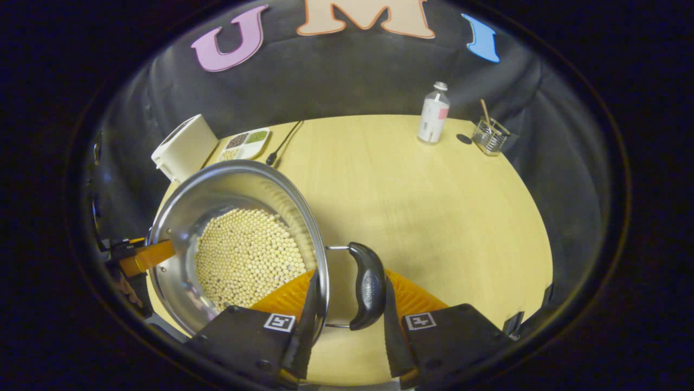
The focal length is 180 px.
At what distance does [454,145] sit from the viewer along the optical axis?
1.371ft

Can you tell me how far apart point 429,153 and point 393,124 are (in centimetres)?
17.4

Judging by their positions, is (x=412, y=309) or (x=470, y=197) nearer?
(x=412, y=309)

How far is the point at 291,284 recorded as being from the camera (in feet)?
0.36

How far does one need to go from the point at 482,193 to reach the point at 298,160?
45.3cm

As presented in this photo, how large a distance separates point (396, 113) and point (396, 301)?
0.61m

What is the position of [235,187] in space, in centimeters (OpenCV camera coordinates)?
(-14.6, -1.9, 19.4)

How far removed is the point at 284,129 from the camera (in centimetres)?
49.3

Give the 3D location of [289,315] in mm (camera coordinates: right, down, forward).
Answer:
(-29, 65, 65)

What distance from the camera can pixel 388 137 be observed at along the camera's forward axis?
442 millimetres

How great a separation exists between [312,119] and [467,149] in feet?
1.65

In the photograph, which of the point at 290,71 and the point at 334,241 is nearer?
the point at 334,241

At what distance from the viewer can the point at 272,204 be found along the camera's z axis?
0.663 feet

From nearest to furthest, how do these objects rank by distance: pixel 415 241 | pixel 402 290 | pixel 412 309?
1. pixel 412 309
2. pixel 402 290
3. pixel 415 241

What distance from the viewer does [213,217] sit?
0.21 meters

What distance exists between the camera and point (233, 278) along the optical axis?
169 mm

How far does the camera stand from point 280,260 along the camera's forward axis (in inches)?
7.21

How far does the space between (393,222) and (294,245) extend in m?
0.18

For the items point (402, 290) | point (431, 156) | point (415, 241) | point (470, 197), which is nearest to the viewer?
point (402, 290)

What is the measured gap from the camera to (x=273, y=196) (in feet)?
0.62

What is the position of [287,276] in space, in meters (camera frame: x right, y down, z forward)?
(-0.068, 0.098, 0.172)

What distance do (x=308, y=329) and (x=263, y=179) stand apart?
16.2cm

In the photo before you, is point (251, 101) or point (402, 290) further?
point (251, 101)
